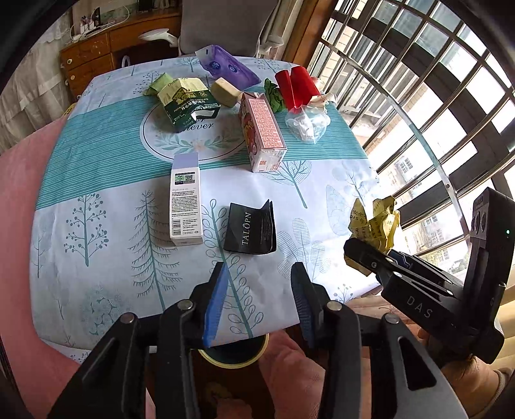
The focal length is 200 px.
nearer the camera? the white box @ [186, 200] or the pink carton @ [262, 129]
The white box
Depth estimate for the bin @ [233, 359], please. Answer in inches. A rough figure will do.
Approx. 21 inches
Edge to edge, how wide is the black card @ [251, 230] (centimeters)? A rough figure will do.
Approx. 6 centimeters
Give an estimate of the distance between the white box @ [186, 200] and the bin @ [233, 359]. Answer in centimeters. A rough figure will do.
Approx. 60 centimeters
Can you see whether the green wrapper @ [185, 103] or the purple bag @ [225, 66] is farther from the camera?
The purple bag
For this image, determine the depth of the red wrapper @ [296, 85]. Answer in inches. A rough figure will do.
Approx. 12 inches
